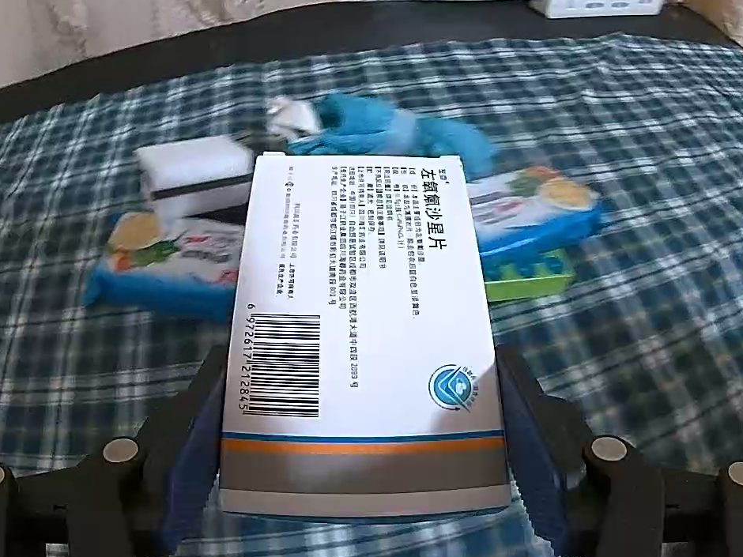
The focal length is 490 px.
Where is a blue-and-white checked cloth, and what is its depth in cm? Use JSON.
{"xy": [682, 224], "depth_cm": 24.2}
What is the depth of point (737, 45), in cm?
44.3
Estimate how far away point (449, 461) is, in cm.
9.3
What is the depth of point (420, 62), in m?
0.364
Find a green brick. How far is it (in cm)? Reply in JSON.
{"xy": [528, 284], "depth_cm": 20.6}
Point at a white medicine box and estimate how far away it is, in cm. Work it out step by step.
Pixel: (362, 303)
Endpoints: (229, 336), (492, 336)
Size in the image = 492 - 229 = 263 px
True size: about 6.1 cm
Distance = focal length * true size / size in the image = 490 * 6.1 / 263 = 11.4 cm
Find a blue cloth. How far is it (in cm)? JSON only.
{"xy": [374, 133], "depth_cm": 23.9}
